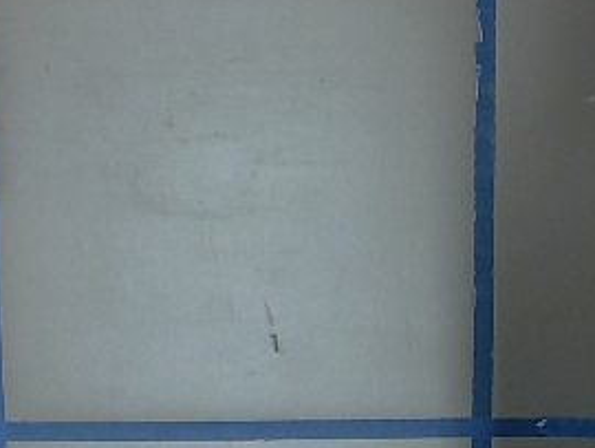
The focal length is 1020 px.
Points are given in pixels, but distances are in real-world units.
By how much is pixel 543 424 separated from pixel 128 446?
0.207 m

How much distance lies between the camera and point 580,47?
1.549ft

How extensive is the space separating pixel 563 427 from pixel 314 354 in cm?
13.0

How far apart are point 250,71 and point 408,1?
8.3 centimetres

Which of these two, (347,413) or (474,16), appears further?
(347,413)

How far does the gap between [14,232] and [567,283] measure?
0.887 feet

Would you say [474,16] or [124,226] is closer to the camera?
[474,16]

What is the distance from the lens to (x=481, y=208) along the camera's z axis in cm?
49.4

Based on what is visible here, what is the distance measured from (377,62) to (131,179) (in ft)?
0.433

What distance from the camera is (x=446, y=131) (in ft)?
1.602

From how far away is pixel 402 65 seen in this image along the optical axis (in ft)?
1.588

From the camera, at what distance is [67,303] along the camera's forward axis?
1.731 ft

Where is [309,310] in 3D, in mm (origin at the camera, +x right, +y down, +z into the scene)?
(7, 42, 515)

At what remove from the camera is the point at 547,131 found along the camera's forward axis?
0.482 m

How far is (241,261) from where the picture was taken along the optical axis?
1.684 ft

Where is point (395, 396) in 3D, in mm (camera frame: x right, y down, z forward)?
(49, 85, 519)

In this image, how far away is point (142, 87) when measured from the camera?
50.1 centimetres

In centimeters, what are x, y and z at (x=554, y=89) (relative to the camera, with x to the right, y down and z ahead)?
(12.3, -6.4, 47.8)

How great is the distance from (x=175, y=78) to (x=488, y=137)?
0.153 meters

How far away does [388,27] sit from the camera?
1.578ft

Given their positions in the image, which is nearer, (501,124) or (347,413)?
(501,124)
